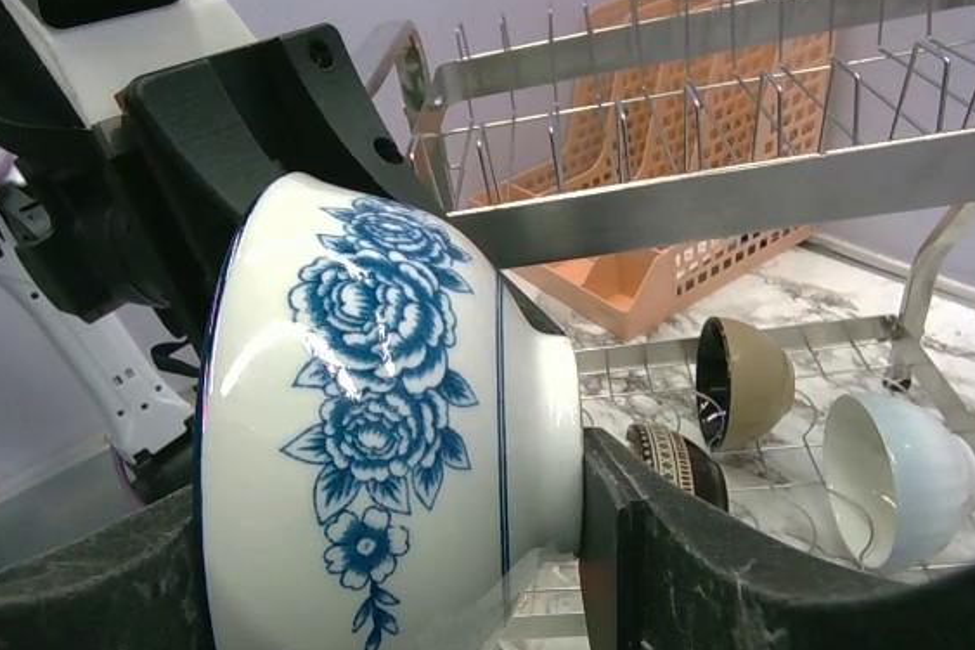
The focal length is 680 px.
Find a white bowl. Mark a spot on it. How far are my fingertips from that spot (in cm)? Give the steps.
Where the fingertips would meet: at (434, 437), depth ~ 14.9 cm
White bowl: at (903, 479), depth ~ 40.7 cm
Ahead = object depth - fingertip depth = 40.7 - 14.9 = 25.8 cm
Right of the fingertips ~ 27.0 cm
Down from the fingertips ~ 5.8 cm
Total distance = sqrt(ahead**2 + right**2 + down**2) = sqrt(25.8**2 + 27.0**2 + 5.8**2) = 37.8 cm
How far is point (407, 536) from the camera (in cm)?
10.1
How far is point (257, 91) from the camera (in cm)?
18.6
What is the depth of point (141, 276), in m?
0.235
